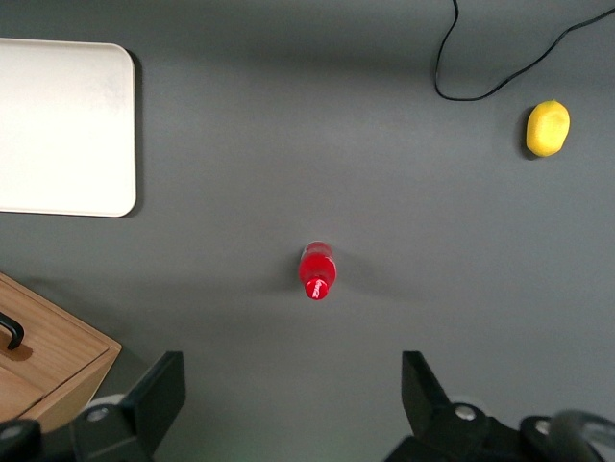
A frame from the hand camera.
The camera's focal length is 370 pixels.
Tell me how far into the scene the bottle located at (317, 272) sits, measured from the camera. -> Close to 18 in.
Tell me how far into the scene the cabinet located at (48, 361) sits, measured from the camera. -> Close to 20 in.
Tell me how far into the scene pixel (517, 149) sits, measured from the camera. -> Close to 23 in.
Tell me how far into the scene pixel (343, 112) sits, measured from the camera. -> Close to 23 in.
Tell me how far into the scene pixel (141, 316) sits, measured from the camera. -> Close to 25 in.
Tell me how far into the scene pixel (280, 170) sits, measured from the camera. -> Close to 24 in.
